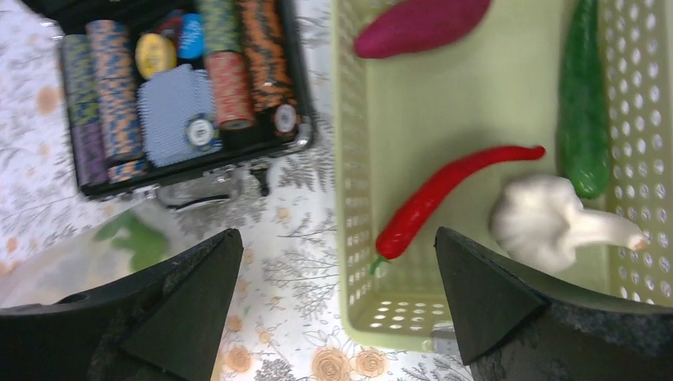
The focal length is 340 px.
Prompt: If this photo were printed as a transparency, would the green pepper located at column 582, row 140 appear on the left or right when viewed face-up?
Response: right

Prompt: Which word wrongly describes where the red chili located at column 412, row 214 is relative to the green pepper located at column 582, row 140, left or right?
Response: right

